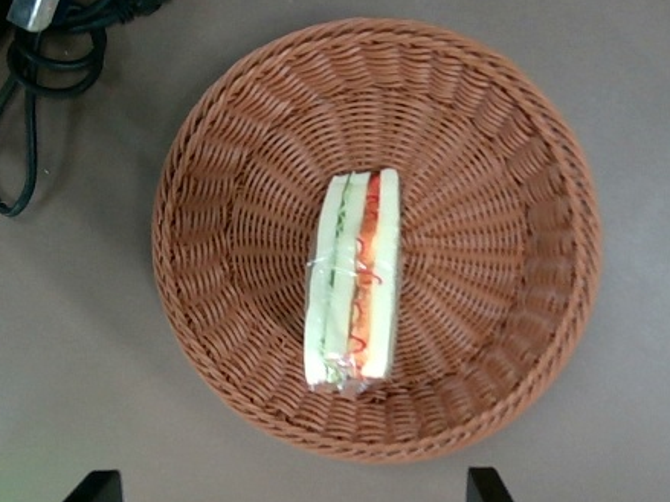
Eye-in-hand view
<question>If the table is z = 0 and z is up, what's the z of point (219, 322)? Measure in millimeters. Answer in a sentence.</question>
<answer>Measured up from the table, point (219, 322) is at 35 millimetres.</answer>
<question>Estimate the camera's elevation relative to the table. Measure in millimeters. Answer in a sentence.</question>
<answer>The lens's height over the table is 434 millimetres.</answer>
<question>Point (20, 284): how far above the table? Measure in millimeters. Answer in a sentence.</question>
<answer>Point (20, 284) is 0 millimetres above the table.</answer>
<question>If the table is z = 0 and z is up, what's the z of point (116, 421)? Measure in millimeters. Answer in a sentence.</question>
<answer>Point (116, 421) is 0 millimetres above the table.</answer>
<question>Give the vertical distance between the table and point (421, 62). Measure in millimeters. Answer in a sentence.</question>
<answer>Relative to the table, the height of point (421, 62) is 40 millimetres.</answer>
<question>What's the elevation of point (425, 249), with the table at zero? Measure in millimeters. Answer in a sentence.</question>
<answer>Relative to the table, the height of point (425, 249) is 21 millimetres.</answer>
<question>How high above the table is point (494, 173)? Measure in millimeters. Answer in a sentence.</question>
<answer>Relative to the table, the height of point (494, 173) is 15 millimetres.</answer>
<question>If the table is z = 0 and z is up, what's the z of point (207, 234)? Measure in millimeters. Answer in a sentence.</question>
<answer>Point (207, 234) is 28 millimetres above the table.</answer>
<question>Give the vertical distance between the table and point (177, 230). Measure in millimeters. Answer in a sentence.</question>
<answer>Measured up from the table, point (177, 230) is at 51 millimetres.</answer>
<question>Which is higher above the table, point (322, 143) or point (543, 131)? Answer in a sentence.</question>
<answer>The one that's higher is point (543, 131).</answer>
